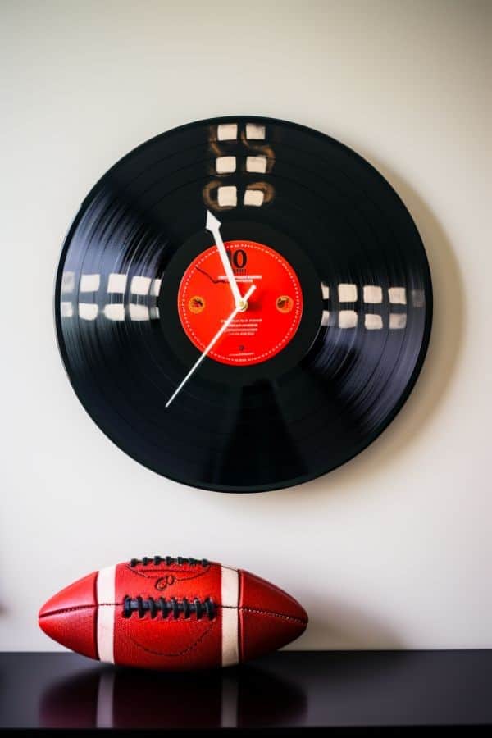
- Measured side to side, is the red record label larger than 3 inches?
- Yes
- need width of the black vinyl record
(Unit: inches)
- 11.8 inches
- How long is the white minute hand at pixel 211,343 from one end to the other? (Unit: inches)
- 4.8 inches
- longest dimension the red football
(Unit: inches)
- 7.7 inches
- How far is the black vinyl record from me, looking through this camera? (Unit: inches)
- 36.5 inches
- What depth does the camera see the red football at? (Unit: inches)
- 32.9 inches
